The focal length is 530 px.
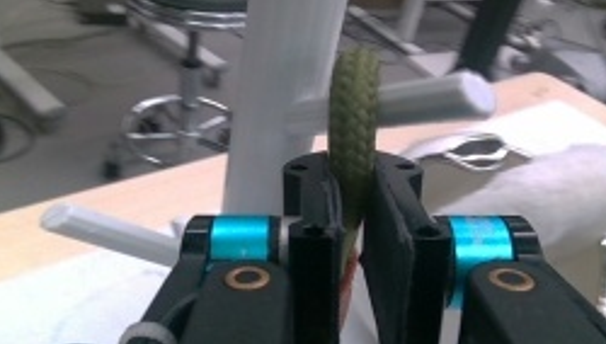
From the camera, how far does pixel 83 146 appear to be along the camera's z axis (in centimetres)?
139.5

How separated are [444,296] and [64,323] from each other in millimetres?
248

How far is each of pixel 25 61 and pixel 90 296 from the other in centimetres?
162.6

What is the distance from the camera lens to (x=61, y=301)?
0.931 feet

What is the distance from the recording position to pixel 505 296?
69 millimetres

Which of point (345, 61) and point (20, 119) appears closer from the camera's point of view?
point (345, 61)

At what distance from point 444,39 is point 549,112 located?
6.706 ft

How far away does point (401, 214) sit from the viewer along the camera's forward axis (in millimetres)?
91

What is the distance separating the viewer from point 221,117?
1461mm

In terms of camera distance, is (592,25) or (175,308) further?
(592,25)

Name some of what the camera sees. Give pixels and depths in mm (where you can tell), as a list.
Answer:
- white peg stand (296,37)
- green braided strap (352,122): 112 mm

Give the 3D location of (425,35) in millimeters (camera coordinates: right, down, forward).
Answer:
(585, -652, 2543)

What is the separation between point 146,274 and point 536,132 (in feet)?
1.443

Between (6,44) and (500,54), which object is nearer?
(500,54)

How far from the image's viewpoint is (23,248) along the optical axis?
1.017 feet

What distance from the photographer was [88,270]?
11.97 inches

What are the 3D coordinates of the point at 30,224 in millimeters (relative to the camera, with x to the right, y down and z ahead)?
(-171, 33, 328)

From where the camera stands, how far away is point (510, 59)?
2046mm
